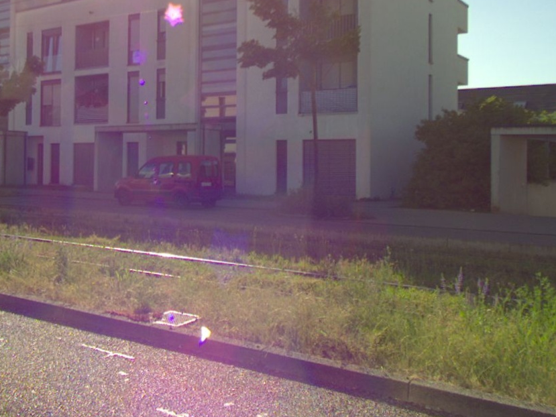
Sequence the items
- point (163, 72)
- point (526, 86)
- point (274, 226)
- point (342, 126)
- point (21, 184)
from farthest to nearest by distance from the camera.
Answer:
point (526, 86) → point (21, 184) → point (163, 72) → point (342, 126) → point (274, 226)

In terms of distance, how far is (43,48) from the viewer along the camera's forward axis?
115 ft

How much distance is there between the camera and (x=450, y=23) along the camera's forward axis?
3548 cm

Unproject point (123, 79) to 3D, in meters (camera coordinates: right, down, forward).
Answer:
(-7.60, -6.23, 32.31)

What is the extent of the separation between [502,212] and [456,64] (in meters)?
16.5

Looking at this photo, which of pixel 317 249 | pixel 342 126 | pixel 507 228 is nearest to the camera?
pixel 317 249

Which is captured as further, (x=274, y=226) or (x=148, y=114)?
(x=148, y=114)

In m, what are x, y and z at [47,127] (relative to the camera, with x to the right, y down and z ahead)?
(-12.69, -4.27, 35.41)

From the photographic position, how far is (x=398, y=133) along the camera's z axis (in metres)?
29.1

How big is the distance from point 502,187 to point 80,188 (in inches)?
819

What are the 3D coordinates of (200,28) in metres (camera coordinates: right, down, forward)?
(-3.52, -8.01, 30.10)

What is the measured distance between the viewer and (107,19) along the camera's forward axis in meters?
32.6

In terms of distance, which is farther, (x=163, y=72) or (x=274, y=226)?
(x=163, y=72)

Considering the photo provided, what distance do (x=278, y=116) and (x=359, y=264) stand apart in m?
18.7

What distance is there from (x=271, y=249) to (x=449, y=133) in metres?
15.4

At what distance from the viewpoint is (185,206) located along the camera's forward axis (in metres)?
21.4

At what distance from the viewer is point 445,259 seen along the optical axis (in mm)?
11273

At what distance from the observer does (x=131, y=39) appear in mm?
32056

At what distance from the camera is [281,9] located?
742 inches

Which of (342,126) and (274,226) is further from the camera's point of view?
(342,126)

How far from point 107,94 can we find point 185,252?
23572mm

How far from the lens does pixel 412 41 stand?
30.6m

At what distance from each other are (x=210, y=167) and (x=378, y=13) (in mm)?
9992
